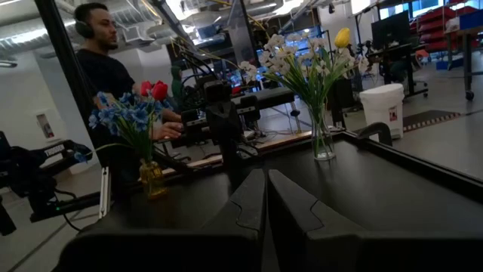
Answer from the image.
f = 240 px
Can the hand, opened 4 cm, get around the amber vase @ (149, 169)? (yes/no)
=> No.
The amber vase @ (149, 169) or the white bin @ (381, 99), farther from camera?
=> That would be the white bin.
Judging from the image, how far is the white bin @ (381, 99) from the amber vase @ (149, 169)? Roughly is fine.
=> 265 cm
